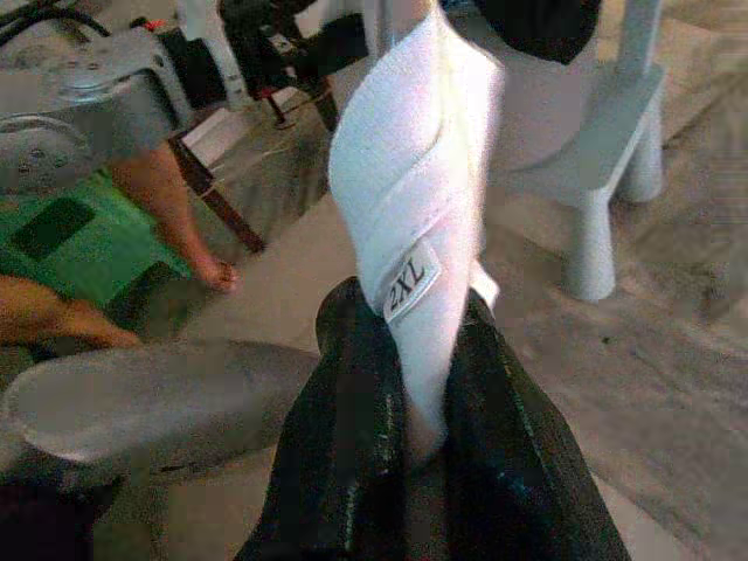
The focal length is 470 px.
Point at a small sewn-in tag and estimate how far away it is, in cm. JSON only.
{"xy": [418, 269], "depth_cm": 6.7}
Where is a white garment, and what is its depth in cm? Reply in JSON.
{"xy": [411, 143], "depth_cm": 6.8}
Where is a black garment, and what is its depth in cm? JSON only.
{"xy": [552, 29], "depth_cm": 45.5}
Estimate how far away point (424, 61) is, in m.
0.07
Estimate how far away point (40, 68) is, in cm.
24.8
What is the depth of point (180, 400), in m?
0.34
